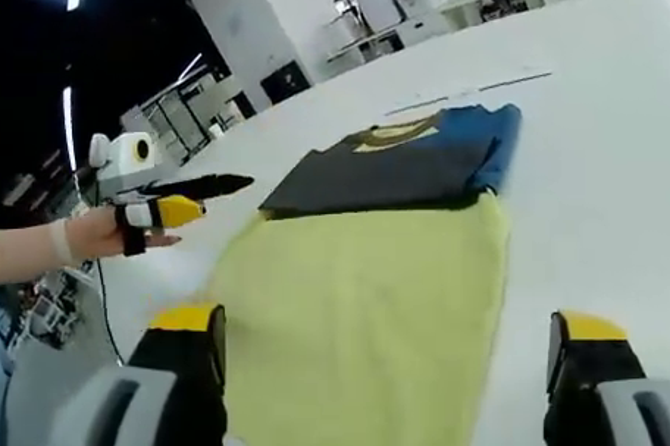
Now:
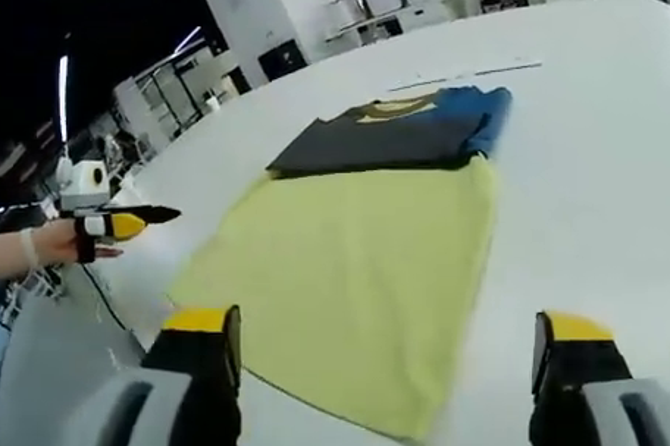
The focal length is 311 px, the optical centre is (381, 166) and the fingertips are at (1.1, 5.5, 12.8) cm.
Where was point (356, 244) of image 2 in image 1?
[354, 302]
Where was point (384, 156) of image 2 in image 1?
[384, 191]
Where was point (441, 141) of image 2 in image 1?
[445, 172]
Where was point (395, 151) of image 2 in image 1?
[396, 186]
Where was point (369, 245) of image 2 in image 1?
[368, 304]
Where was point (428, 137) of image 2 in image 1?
[431, 166]
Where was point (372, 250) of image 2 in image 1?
[372, 305]
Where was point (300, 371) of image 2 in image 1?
[290, 445]
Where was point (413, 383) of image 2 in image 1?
out of view
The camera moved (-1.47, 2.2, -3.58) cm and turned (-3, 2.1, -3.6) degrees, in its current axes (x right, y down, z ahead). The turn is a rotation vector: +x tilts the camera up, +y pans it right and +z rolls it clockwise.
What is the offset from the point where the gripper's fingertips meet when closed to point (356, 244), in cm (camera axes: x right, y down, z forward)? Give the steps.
Same point in image 1: (354, 302)
Lens distortion: too large to triangulate
Estimated depth: about 25.9 cm
Right of the camera: about -2.2 cm
Down from the camera: about 6.7 cm
Offset = (right, down, depth) - fingertips = (-2.2, 6.7, 25.9) - (1.1, 5.5, 12.8) = (-3.3, 1.2, 13.1) cm
Between the fingers? no
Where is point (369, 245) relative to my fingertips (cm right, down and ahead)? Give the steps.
Same point in image 1: (368, 304)
Lens distortion: too large to triangulate
Estimated depth: about 25.2 cm
Right of the camera: about -1.0 cm
Down from the camera: about 6.6 cm
Offset = (right, down, depth) - fingertips = (-1.0, 6.6, 25.2) - (1.1, 5.5, 12.8) = (-2.1, 1.1, 12.4) cm
Between the fingers? no
